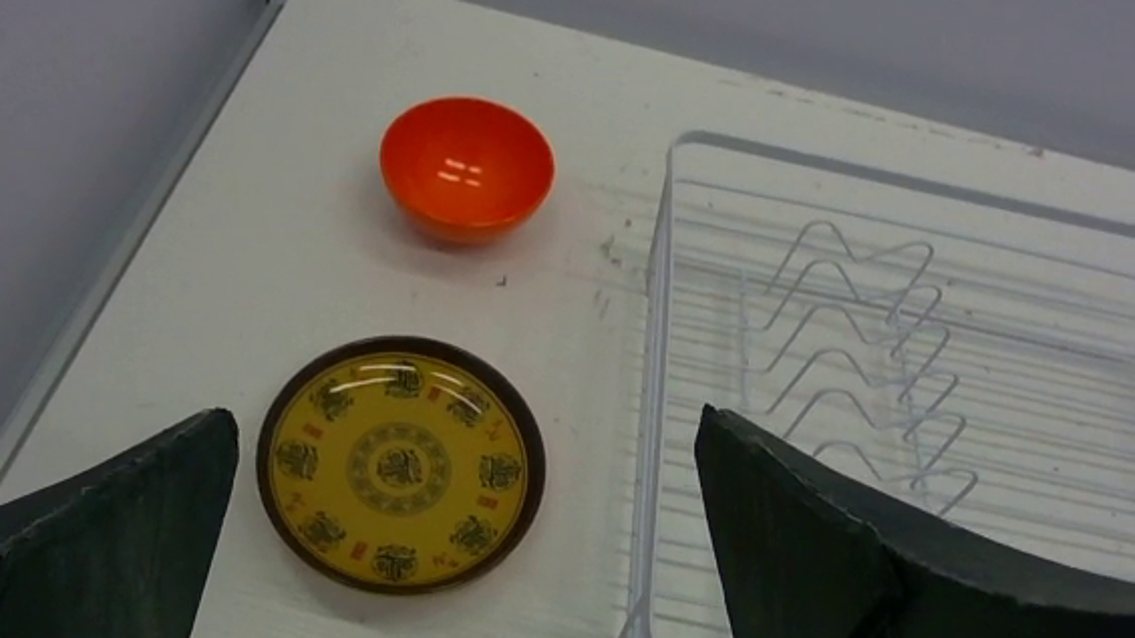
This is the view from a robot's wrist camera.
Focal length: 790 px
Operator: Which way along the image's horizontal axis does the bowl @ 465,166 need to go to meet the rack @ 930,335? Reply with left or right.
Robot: right
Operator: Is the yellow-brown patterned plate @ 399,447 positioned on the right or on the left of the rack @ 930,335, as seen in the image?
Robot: left
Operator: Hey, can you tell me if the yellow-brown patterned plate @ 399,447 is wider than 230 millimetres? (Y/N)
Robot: N
